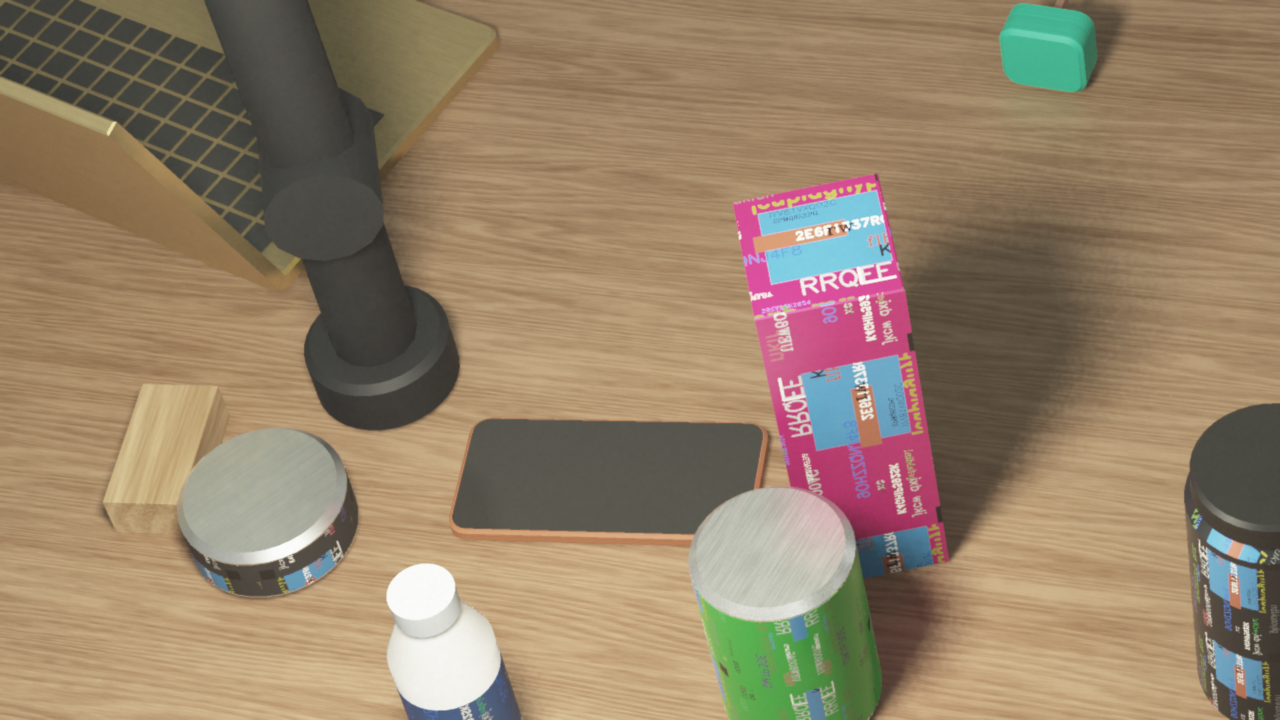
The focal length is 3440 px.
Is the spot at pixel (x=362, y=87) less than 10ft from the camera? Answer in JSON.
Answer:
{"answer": true}
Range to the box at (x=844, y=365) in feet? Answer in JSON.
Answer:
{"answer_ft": 4.9}
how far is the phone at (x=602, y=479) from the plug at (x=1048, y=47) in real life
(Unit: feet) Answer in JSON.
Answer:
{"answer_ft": 1.1}
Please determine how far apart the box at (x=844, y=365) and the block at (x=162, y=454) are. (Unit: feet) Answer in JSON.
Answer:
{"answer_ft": 1.3}
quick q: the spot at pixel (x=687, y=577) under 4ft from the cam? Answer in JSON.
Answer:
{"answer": false}
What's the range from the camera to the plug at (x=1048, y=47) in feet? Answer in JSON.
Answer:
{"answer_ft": 5.9}
